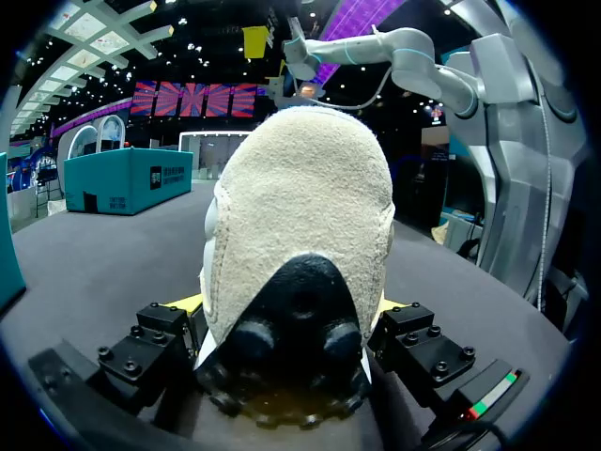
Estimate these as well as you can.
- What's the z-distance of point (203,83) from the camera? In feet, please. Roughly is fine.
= 13
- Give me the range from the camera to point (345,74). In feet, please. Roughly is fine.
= 13
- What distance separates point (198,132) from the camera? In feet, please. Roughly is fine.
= 15
